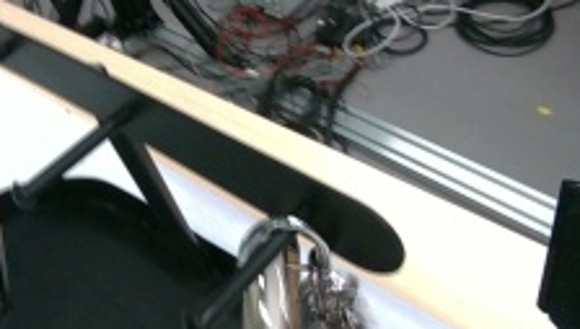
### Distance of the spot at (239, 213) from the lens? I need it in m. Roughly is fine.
0.37 metres

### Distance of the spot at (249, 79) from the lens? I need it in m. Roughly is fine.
1.39 metres

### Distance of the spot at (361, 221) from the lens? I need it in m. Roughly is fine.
0.13 metres

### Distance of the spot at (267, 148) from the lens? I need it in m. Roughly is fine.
0.41 metres

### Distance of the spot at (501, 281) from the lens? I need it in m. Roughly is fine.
0.34 metres

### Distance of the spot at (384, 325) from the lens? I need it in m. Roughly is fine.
0.31 metres

